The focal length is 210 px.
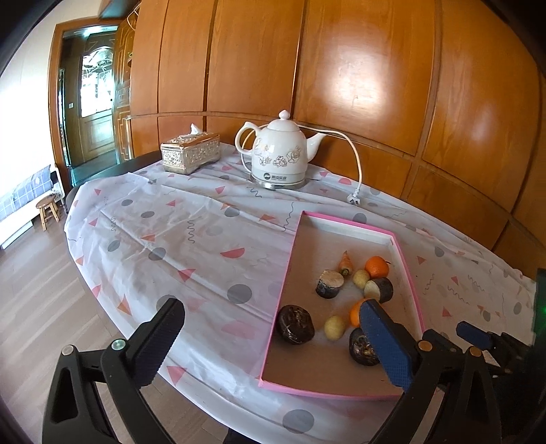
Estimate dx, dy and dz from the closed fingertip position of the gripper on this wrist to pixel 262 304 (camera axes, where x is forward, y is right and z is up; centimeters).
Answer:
(11.5, -1.0, -4.6)

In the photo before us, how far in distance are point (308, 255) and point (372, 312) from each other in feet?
0.76

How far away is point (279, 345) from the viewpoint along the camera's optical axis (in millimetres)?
201

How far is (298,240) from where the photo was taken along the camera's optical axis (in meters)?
0.35

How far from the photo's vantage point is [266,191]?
0.47 m

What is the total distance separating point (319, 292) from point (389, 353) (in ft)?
0.63

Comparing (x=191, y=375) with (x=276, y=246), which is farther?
(x=276, y=246)

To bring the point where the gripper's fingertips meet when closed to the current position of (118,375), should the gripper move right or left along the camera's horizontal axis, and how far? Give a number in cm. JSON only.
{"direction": "left", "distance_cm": 5.0}

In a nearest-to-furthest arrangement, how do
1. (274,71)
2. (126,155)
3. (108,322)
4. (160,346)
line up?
(160,346) < (108,322) < (274,71) < (126,155)

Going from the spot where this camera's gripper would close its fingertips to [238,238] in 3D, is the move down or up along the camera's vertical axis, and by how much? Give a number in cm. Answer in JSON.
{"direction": "up", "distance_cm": 3.4}

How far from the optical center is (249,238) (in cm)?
34.9

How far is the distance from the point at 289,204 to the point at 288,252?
134 mm

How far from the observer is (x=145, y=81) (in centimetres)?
75.0

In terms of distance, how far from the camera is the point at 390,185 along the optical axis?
51.0 centimetres

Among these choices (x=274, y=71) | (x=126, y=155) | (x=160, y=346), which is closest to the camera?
(x=160, y=346)

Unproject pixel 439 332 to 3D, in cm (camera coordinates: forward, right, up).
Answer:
(21.7, 25.5, -14.4)

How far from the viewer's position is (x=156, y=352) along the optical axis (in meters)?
0.07

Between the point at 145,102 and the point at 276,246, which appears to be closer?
the point at 276,246

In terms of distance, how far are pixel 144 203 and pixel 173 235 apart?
0.17 metres

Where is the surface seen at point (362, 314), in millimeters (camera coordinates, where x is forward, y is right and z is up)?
(101, 49, -42)

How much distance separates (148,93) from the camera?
0.78 meters

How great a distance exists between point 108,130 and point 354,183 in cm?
418.0

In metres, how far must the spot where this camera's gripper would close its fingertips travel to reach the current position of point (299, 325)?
0.09

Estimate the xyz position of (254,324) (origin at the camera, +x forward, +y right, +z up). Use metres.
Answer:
(0.222, -0.019, -0.098)

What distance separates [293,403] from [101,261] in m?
0.35

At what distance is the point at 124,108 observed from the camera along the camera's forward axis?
1483 mm

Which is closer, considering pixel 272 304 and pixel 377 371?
pixel 377 371
